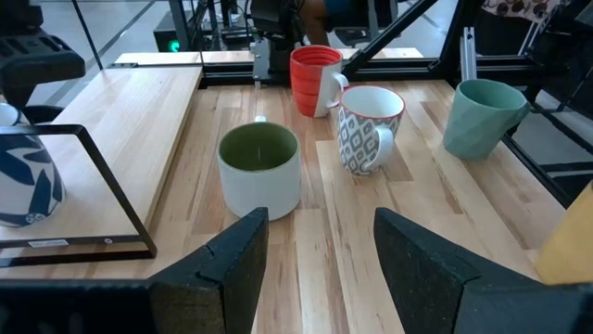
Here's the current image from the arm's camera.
Euclidean distance, fingertips → the blue-and-white mug near (31, 185)? Give it in inches. Answer in JSON.
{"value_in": 12.7}
